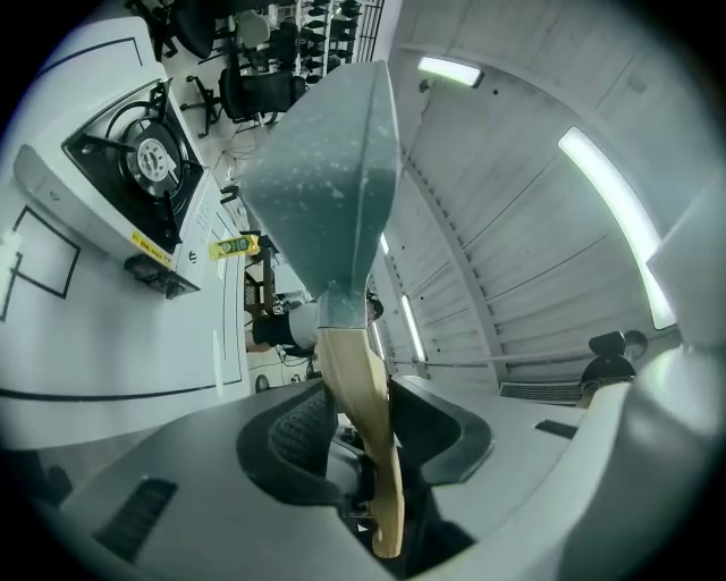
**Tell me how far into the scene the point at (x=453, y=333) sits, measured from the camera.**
Judging by eye, the point at (x=453, y=333) is 2.5 m from the camera.

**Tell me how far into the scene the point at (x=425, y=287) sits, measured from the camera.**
Judging by eye, the point at (x=425, y=287) is 3.1 m from the camera.

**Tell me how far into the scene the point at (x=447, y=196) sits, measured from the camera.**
Judging by eye, the point at (x=447, y=196) is 2.1 m from the camera.

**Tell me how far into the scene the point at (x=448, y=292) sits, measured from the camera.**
Judging by eye, the point at (x=448, y=292) is 2.5 m from the camera.

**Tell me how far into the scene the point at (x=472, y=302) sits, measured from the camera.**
Judging by eye, the point at (x=472, y=302) is 1.8 m from the camera.

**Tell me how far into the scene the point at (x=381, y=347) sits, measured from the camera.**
Judging by eye, the point at (x=381, y=347) is 4.6 m from the camera.

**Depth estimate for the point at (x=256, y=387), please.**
Looking through the camera, the point at (x=256, y=387) is about 1.8 m away.

